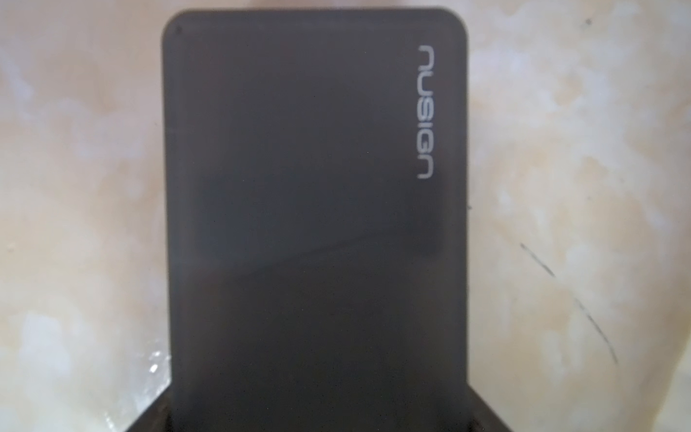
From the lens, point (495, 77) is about 11 centimetres away.
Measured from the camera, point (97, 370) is 10 centimetres away.
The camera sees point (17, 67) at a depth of 9 centimetres.
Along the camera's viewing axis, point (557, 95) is 11 centimetres out.
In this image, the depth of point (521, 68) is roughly 11 centimetres.
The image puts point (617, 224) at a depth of 11 centimetres.
